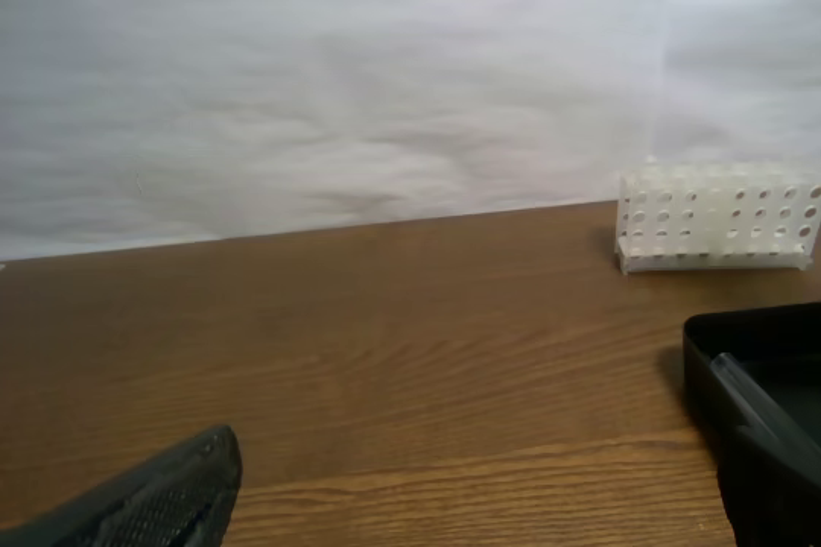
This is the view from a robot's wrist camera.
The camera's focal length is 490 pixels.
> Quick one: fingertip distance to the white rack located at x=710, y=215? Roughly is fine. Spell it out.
forty-four centimetres
